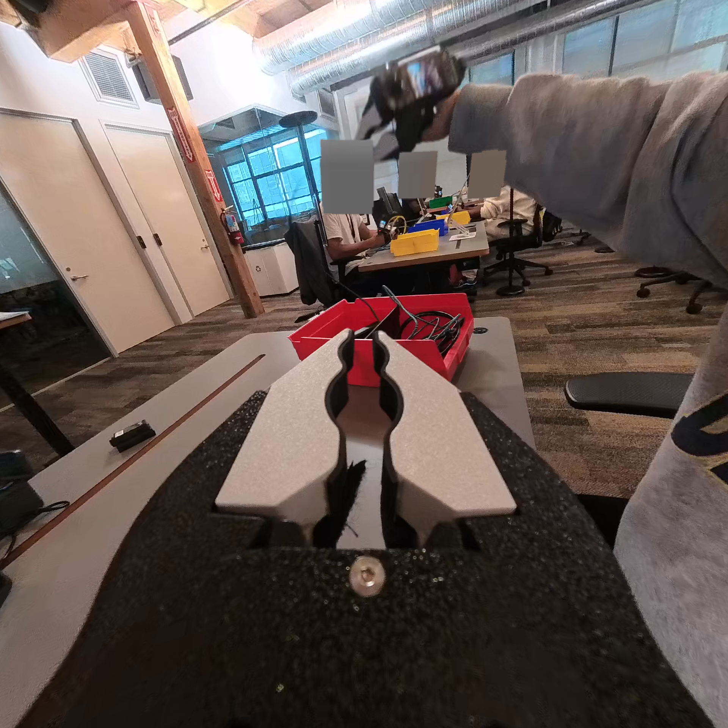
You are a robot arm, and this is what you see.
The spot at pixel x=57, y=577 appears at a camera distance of 33 centimetres.
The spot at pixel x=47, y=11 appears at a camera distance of 282 centimetres.
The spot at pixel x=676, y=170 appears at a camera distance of 27 centimetres.
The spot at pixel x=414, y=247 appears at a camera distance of 189 centimetres.
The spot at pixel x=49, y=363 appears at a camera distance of 309 centimetres.
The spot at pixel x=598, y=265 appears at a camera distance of 309 centimetres.
